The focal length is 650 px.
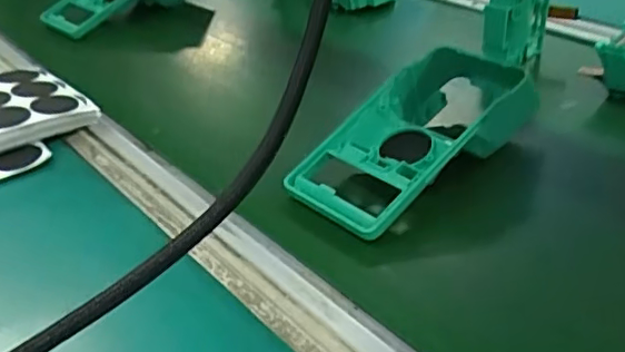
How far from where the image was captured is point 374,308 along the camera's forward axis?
35.1 cm

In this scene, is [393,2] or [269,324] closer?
[269,324]

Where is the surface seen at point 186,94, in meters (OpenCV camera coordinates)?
(-0.137, -0.089, 0.710)

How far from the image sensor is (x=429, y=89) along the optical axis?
48.5 cm

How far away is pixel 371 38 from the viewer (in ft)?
2.250

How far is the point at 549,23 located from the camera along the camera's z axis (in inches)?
24.02

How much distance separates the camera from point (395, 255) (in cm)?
37.3

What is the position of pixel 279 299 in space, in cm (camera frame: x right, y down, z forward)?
(-1.7, 6.5, 34.4)

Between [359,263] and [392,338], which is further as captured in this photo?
[359,263]

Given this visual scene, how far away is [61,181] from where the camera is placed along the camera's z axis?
460 millimetres

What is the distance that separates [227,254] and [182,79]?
0.359m

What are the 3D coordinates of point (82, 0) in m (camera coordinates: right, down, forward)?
(-0.264, -0.201, 0.750)

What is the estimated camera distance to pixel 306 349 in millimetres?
317

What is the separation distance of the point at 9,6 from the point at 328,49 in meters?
0.474

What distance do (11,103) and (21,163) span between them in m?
0.064

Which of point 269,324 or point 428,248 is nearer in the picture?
point 269,324

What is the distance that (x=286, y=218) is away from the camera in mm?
418

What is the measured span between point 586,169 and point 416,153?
11.0cm

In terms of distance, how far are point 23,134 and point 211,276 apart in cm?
21.3

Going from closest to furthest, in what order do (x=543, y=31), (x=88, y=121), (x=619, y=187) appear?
(x=619, y=187) < (x=88, y=121) < (x=543, y=31)

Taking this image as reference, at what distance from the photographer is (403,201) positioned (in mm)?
393

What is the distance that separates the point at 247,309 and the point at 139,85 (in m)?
0.454

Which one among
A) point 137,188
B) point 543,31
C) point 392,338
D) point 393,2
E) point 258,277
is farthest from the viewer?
point 393,2
